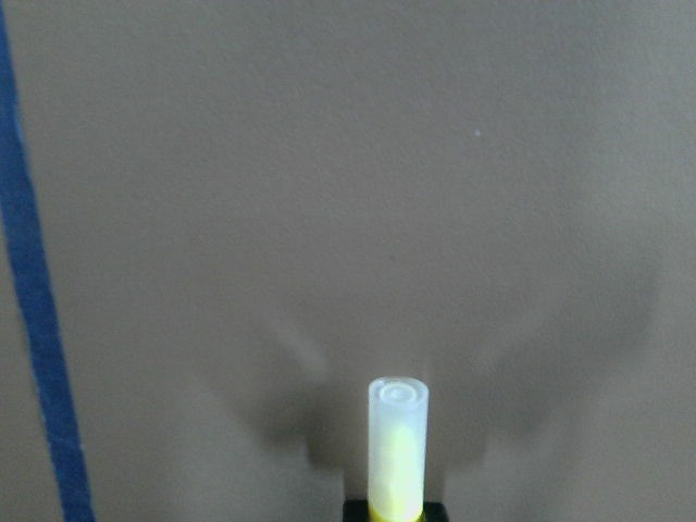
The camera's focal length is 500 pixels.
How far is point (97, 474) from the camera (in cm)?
15.3
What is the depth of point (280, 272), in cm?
13.6
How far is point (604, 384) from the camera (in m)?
0.148
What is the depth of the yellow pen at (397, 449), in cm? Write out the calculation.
True span ≈ 1.6 cm
Edge pixels: (368, 449), (425, 449)
Span in the image = 425 - 368 = 57 px
Distance from the camera = focal length * true span / span in the image = 500 * 1.6 / 57 = 14.0 cm
